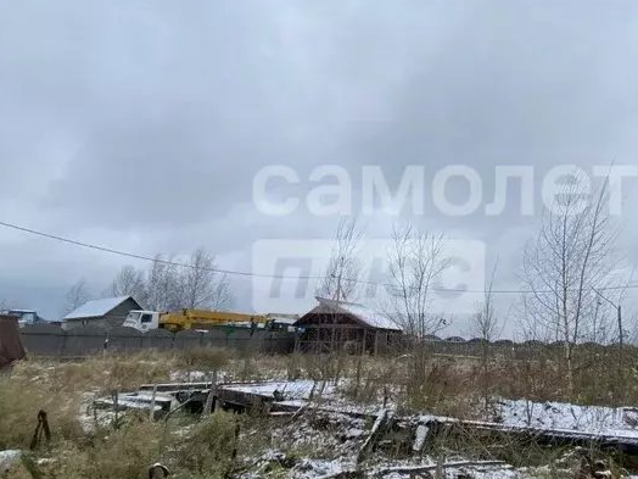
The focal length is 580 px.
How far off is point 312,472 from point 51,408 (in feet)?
8.08

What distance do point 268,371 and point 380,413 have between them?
601cm

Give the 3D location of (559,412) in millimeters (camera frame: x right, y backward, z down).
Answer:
(3269, -7377, 2373)

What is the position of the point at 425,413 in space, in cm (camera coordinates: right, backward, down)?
(143, -747, 231)

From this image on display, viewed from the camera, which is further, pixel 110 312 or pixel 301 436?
pixel 110 312

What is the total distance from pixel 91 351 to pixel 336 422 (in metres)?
15.8

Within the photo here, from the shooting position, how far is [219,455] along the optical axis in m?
5.44

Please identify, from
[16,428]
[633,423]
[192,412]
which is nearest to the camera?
[16,428]

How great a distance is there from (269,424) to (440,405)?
229 cm

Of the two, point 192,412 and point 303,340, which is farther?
point 303,340

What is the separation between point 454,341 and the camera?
35.8 feet

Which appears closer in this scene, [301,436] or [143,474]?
[143,474]

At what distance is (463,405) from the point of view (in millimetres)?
7701

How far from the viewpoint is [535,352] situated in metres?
10.4

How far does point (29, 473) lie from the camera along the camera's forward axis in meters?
3.45

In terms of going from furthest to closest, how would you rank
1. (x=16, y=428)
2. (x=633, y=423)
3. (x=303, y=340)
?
1. (x=303, y=340)
2. (x=633, y=423)
3. (x=16, y=428)

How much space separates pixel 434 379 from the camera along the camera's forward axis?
8.90m

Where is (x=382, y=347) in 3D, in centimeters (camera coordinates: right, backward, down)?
(144, -1228, 234)

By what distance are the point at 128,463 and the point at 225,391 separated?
461 cm

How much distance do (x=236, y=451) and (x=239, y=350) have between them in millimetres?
15284

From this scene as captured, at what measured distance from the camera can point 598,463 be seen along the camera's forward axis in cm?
549

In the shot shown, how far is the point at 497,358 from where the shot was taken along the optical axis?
10077mm

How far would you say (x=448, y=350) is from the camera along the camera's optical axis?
10.6 m
